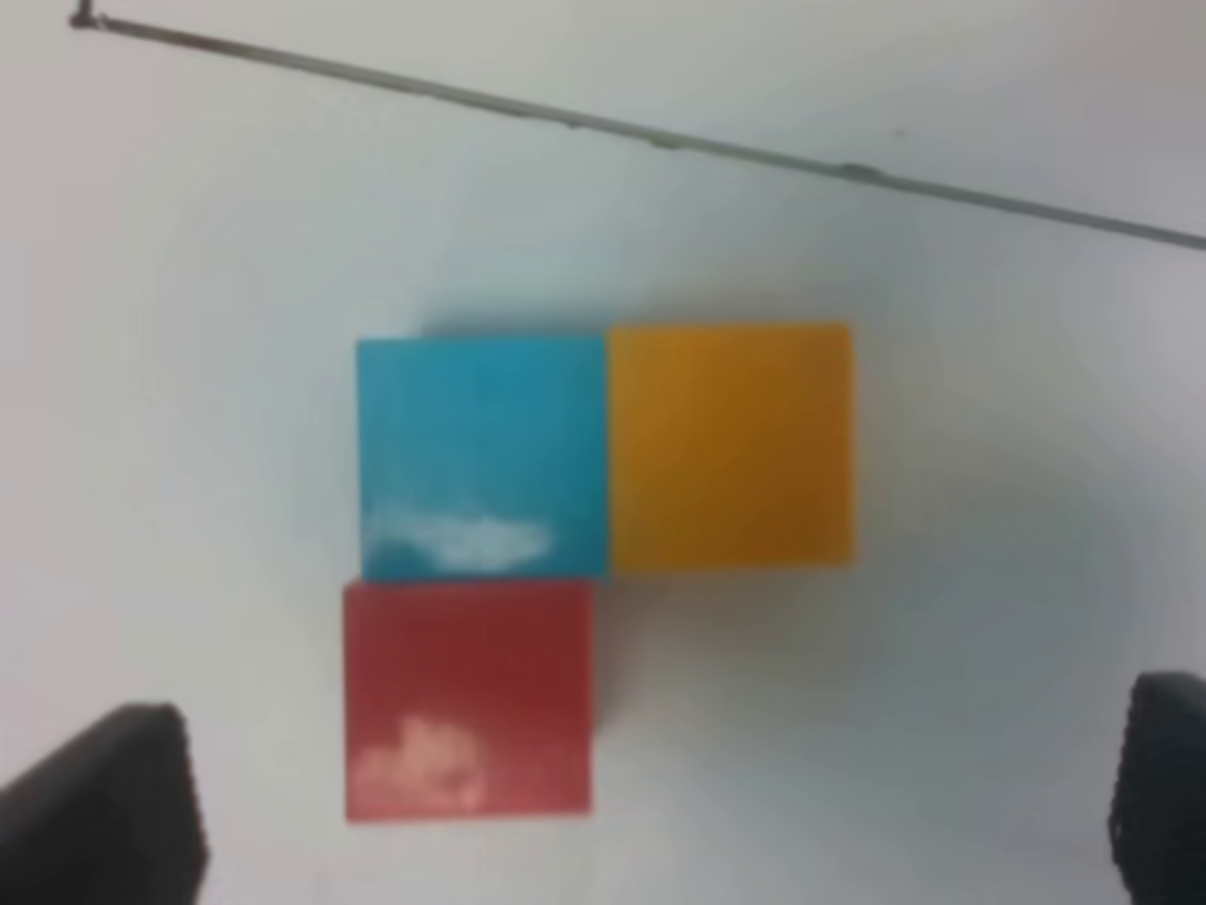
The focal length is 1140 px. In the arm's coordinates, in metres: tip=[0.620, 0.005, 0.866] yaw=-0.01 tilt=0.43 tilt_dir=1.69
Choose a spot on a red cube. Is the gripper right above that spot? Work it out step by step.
Red cube: pixel (468, 700)
Where the gripper would land: (633, 623)
Error right in the image ≈ -0.026 m
Error up in the image ≈ -0.007 m
Image right, in the arm's axes = (cos(yaw), sin(yaw)) = (cos(-0.01), sin(-0.01)) = (1.000, -0.010)
Image up, in the arm's axes = (-sin(yaw), cos(yaw)) = (0.010, 1.000)
Move = error right × image right + error up × image up = -0.026 × (1.000, -0.010) + (-0.007) × (0.010, 1.000) = (-0.026, -0.007) m
Target = tip + move = (0.620, 0.005) + (-0.026, -0.007) = (0.594, -0.002) m
Length of the move = √((-0.026)² + (-0.007)²) = 0.027 m
Lined up (within 0.02 m)? 0.027 ≥ 0.02, so no
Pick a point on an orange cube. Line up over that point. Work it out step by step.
Orange cube: pixel (733, 447)
Where the gripper would land: (633, 623)
Error right in the image ≈ 0.016 m
Error up in the image ≈ 0.033 m
Image right, in the arm's axes = (cos(yaw), sin(yaw)) = (cos(-0.01), sin(-0.01)) = (1.000, -0.010)
Image up, in the arm's axes = (-sin(yaw), cos(yaw)) = (0.010, 1.000)
Move = error right × image right + error up × image up = 0.016 × (1.000, -0.010) + 0.033 × (0.010, 1.000) = (0.016, 0.033) m
Target = tip + move = (0.620, 0.005) + (0.016, 0.033) = (0.636, 0.038) m
Length of the move = √(0.016² + 0.033²) = 0.037 m
Already lined up (within 0.02 m)? 0.037 ≥ 0.02, so no
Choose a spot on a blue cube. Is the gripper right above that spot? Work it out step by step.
Blue cube: pixel (485, 459)
Where the gripper would land: (633, 623)
Error right in the image ≈ -0.024 m
Error up in the image ≈ 0.031 m
Image right, in the arm's axes = (cos(yaw), sin(yaw)) = (cos(-0.01), sin(-0.01)) = (1.000, -0.010)
Image up, in the arm's axes = (-sin(yaw), cos(yaw)) = (0.010, 1.000)
Move = error right × image right + error up × image up = -0.024 × (1.000, -0.010) + 0.031 × (0.010, 1.000) = (-0.024, 0.031) m
Target = tip + move = (0.620, 0.005) + (-0.024, 0.031) = (0.596, 0.036) m
Length of the move = √((-0.024)² + 0.031²) = 0.039 m
Lined up (within 0.02 m)? 0.039 ≥ 0.02, so no
